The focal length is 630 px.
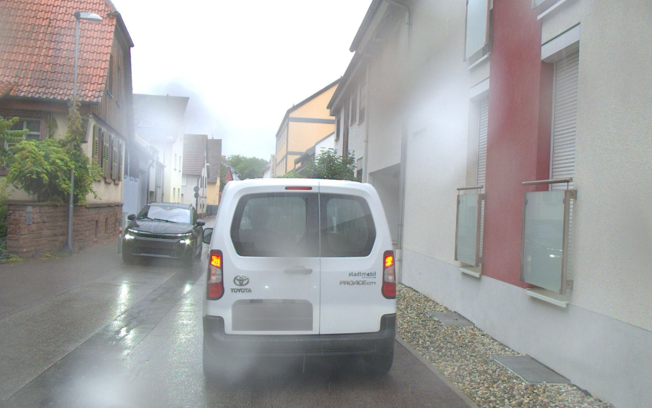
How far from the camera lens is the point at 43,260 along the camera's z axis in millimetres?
15888

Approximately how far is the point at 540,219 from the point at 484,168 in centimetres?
252

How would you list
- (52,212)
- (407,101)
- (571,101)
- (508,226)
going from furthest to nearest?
(52,212)
(407,101)
(508,226)
(571,101)

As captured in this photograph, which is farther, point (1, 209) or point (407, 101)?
point (1, 209)

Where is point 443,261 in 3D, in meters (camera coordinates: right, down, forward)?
(1.99, 0.93, 10.71)

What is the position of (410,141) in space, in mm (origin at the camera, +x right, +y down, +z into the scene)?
(1831, -1291, 13756)

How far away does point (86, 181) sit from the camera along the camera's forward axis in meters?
18.2

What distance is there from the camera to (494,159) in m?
8.25

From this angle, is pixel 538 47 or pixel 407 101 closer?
pixel 538 47

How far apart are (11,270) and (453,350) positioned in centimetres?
1024

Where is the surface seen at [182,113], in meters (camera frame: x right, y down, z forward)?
(-12.86, -7.75, 57.04)

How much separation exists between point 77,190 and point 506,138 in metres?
13.7

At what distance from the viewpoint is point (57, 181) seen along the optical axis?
55.2ft

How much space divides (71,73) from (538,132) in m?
16.4

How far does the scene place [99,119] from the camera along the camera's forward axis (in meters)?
20.8

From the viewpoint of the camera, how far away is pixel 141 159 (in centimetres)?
3771

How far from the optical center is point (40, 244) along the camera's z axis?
642 inches

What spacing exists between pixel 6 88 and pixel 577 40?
1678 cm

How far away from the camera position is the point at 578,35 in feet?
20.0

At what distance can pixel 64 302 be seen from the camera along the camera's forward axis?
9.84 metres

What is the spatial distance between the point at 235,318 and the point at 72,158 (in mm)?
13684

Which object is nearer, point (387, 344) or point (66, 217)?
point (387, 344)

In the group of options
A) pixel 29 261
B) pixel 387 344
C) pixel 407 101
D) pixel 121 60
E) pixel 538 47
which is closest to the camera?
pixel 387 344
